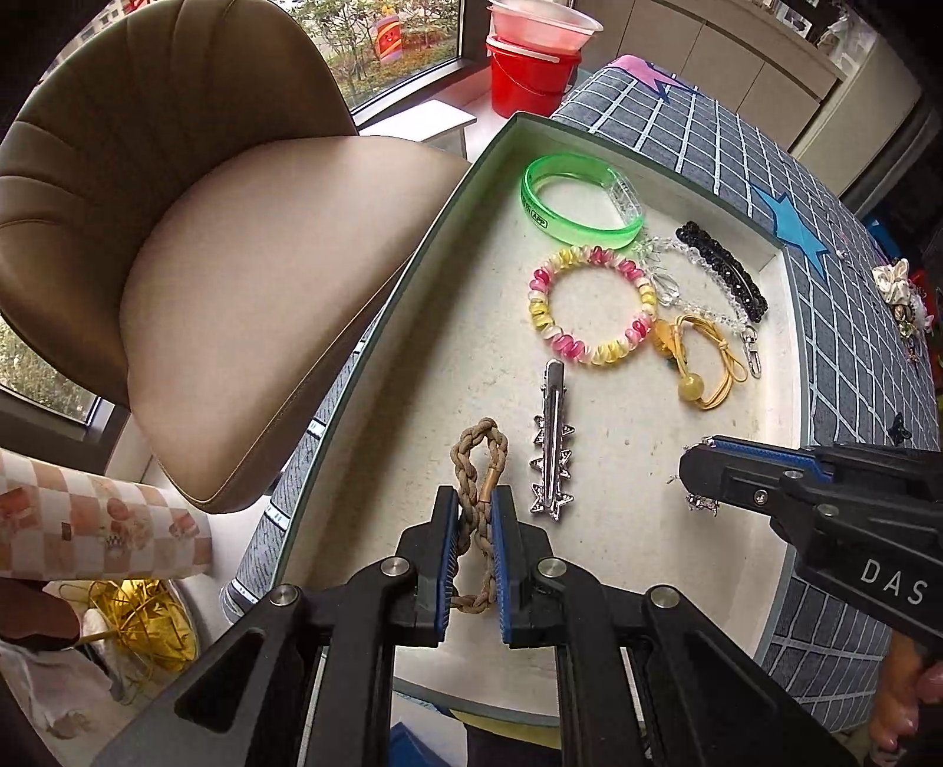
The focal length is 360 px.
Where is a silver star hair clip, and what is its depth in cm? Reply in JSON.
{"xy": [551, 449], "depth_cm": 14.5}
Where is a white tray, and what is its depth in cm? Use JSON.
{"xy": [619, 472], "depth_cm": 15.0}
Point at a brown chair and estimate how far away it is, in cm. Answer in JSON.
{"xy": [207, 266], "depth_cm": 31.1}
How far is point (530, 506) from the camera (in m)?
0.144
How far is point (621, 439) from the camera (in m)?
0.154
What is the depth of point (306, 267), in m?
0.309
